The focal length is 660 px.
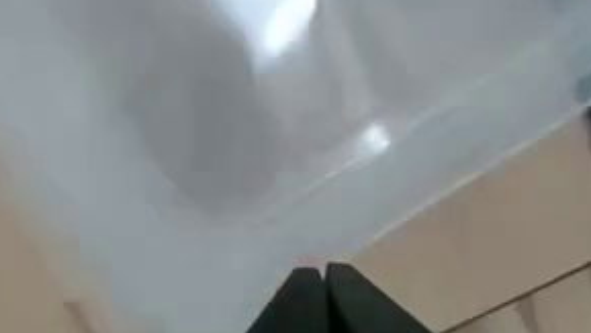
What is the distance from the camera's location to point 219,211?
0.276 metres

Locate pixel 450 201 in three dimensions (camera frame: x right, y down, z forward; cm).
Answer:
(6.5, 1.5, 28.9)

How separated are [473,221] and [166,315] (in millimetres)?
151

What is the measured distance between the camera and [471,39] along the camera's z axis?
0.920 feet

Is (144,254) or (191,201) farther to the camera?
(144,254)

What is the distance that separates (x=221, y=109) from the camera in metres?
0.268

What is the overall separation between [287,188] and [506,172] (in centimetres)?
9.5

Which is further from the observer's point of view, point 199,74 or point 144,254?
point 144,254

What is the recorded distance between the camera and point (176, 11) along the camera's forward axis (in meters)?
0.265

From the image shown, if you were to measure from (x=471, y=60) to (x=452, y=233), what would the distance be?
0.074m

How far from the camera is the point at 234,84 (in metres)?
0.267

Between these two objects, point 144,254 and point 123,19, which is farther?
point 144,254

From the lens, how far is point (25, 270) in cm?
30.7

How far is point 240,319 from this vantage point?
288mm

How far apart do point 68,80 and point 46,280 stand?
9.6 centimetres

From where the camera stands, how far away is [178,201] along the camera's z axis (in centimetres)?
27.5

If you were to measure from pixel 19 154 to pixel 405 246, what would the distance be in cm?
17.9

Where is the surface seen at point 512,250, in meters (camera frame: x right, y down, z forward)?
(0.095, 0.037, 0.301)

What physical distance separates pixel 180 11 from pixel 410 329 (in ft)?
0.687

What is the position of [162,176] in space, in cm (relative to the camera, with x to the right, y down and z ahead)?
(-5.6, 0.4, 27.6)

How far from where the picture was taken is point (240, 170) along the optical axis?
27.2 centimetres
